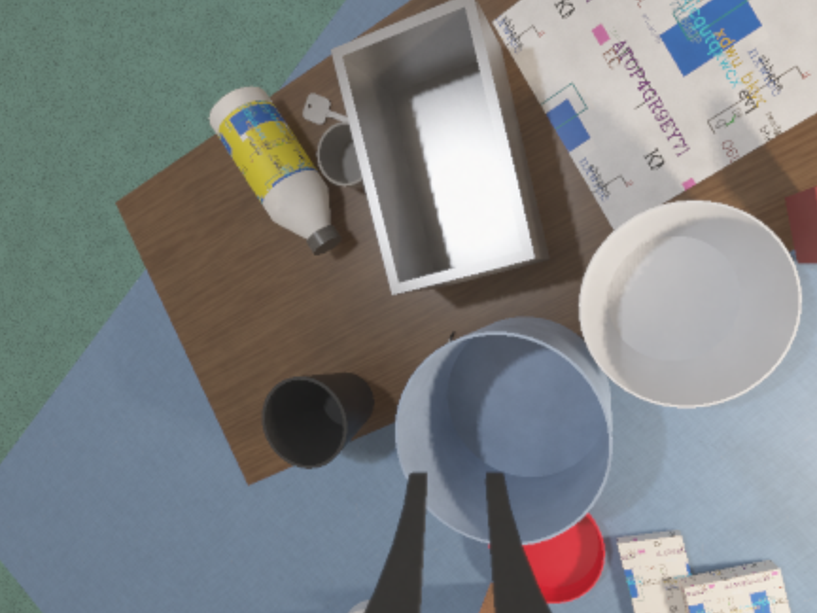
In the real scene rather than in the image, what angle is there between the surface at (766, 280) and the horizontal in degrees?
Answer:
76
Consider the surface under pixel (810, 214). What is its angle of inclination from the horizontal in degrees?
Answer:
89
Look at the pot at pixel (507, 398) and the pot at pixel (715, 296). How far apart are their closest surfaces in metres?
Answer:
0.005
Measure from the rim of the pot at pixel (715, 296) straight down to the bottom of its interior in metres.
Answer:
0.088
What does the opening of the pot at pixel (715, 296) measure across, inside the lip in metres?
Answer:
0.142
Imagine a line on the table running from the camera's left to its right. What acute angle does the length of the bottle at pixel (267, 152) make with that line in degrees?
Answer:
55
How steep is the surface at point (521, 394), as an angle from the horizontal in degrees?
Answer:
0
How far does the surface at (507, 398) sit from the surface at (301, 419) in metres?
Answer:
0.198
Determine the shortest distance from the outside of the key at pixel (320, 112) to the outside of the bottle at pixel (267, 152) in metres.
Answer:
0.019
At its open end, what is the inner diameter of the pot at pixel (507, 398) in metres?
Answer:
0.151
